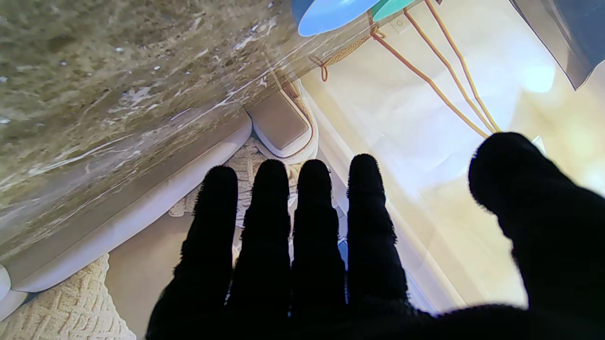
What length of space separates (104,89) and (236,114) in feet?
1.00

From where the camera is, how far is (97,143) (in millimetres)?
223

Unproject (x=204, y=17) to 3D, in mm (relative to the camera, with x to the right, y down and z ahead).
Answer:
(-58, -87, 149)

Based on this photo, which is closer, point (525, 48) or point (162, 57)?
point (162, 57)

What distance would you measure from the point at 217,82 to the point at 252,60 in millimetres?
42

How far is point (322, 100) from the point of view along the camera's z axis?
1.767ft

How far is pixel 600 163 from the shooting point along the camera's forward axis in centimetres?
63.9

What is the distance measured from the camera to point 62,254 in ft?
1.53

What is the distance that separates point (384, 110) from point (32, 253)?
715mm

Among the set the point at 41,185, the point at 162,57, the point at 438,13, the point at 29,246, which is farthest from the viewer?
the point at 438,13

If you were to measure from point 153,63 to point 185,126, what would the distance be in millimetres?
187

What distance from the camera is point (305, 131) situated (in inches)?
20.47

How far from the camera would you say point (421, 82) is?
571mm

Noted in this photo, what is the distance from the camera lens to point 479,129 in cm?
58.3

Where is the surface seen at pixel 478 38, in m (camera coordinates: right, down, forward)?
(0.424, -0.314, 0.622)

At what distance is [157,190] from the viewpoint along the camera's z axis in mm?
498

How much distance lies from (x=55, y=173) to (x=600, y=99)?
1126mm

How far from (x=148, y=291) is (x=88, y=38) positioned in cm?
50.4

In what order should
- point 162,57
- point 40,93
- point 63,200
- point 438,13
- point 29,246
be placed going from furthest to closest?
point 438,13
point 29,246
point 63,200
point 162,57
point 40,93

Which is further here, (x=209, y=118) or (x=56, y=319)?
(x=56, y=319)

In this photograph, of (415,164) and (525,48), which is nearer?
(415,164)

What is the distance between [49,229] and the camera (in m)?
0.41

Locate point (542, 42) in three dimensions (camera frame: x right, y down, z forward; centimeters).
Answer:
(64.7, -33.8, 68.5)
